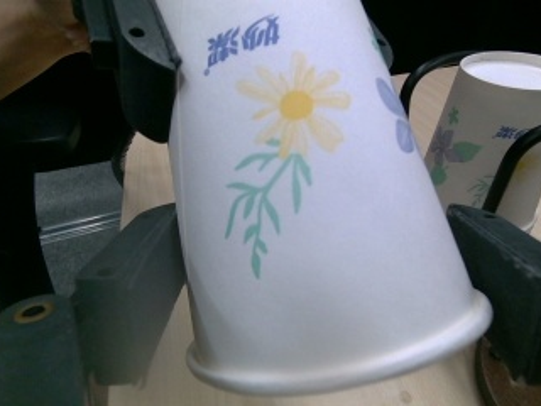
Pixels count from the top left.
Query: Camera distance of the point at (286, 146)?
A: 77 mm B: 39 mm
Result: A
Query: How much distance separates the camera from the point at (508, 132)?
A: 57 mm B: 281 mm C: 165 mm D: 97 mm
Result: C
Query: How far away from the viewer does the point at (21, 178) sit?
A: 36 mm B: 167 mm C: 356 mm D: 78 mm
Result: C
Query: If I'm looking through this camera, how far away is the point at (100, 168)?
A: 3838 mm B: 1758 mm C: 2598 mm
Result: B
Query: Using depth, how far is the point at (479, 379) from the point at (100, 168)?
A: 5010 mm B: 1836 mm C: 3033 mm
Result: B
